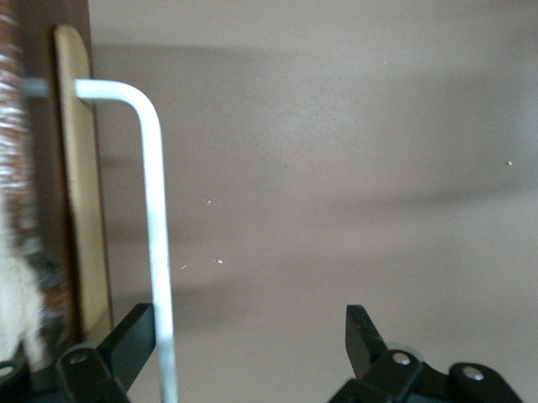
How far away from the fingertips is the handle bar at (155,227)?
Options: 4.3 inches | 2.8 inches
2.8 inches
